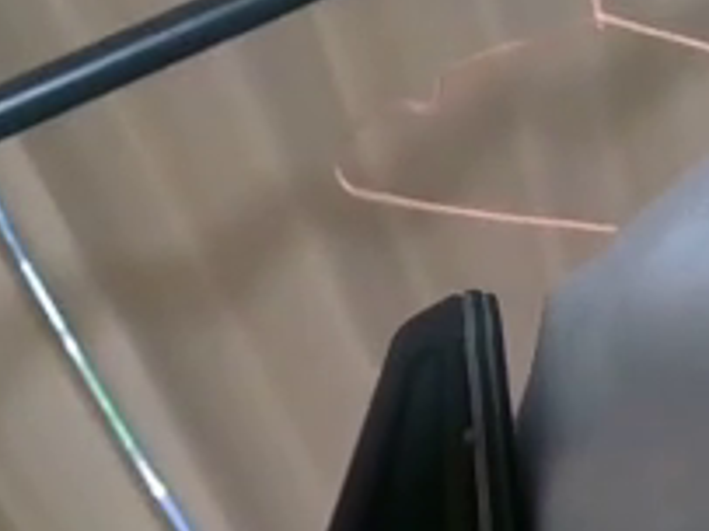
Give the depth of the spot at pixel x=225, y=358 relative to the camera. 0.911m
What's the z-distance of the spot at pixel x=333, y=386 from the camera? 0.961m
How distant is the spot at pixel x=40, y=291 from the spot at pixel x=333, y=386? 0.264m
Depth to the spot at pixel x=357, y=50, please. 0.866m
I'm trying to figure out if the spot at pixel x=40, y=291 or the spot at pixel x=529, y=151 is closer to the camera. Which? The spot at pixel x=40, y=291
